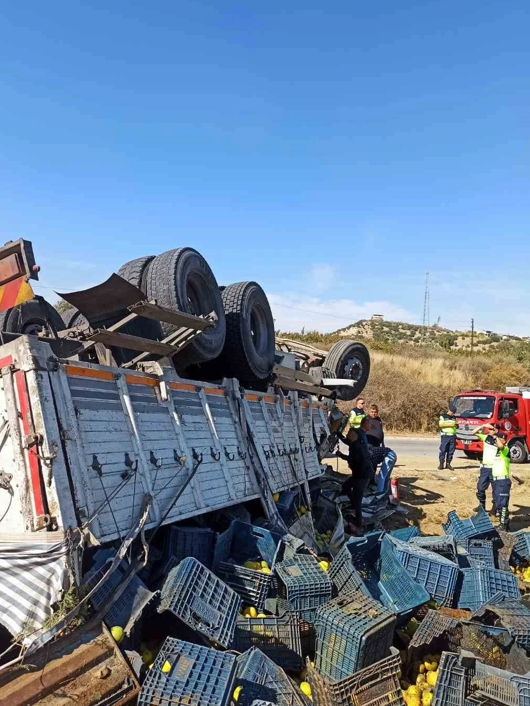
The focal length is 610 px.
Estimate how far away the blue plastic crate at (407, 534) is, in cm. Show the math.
Edges: (391, 536), (419, 529)
Real size ≈ 31.7 cm
Size in pixels = √((419 − 391)² + (536 − 529)²) = 29 px
Distance from the camera = focal length × real size ÷ size in pixels = 610 × 31.7 ÷ 29 = 666.8 cm
